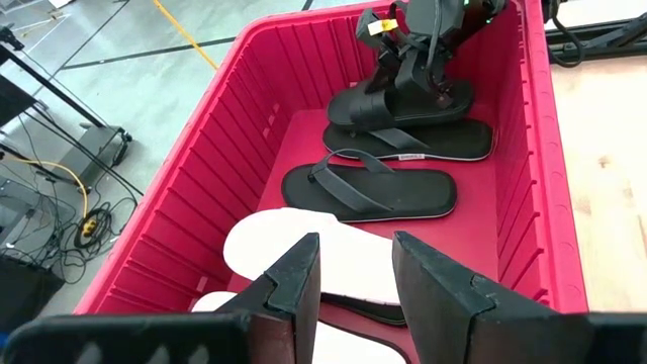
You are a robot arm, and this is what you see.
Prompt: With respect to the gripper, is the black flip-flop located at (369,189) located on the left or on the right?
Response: To reach the black flip-flop located at (369,189), the hand has to go right.

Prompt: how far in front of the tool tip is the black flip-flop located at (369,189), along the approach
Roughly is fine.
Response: Depth-wise, along the approach, the black flip-flop located at (369,189) lies in front of the fingers by 41 cm.

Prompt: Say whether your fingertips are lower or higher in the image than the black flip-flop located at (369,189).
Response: In the image, the fingertips appear lower than the black flip-flop located at (369,189).

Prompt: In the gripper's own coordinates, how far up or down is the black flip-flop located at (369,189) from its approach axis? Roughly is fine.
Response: The TCP, moving up or down in the gripper's frame to center on the black flip-flop located at (369,189), needs to go 14 cm down.

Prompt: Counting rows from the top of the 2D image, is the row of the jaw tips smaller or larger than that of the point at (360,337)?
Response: The row number is smaller for the jaw tips.

